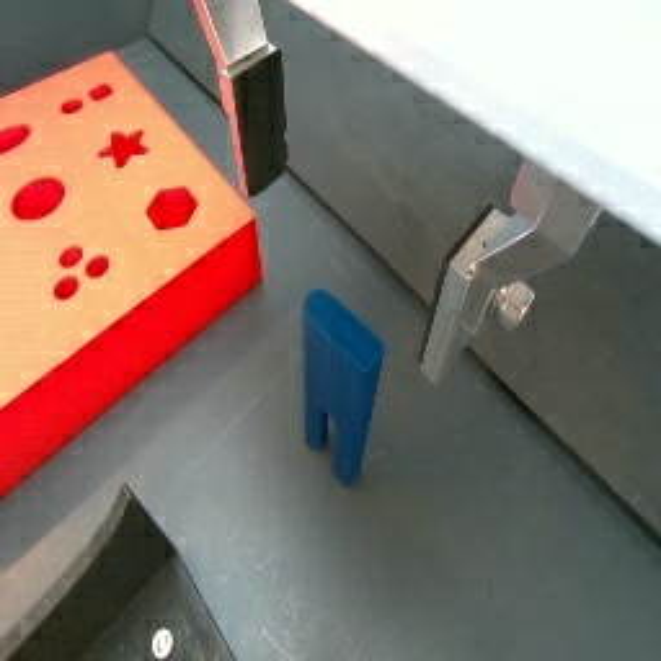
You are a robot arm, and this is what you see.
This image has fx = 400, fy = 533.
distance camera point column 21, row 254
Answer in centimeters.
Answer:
25.7
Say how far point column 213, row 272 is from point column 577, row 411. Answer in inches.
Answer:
9.6
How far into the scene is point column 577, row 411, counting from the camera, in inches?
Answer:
9.8
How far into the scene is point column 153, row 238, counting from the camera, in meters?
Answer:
0.265
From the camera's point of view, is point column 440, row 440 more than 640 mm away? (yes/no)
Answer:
no
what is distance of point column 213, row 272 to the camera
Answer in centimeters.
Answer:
27.5
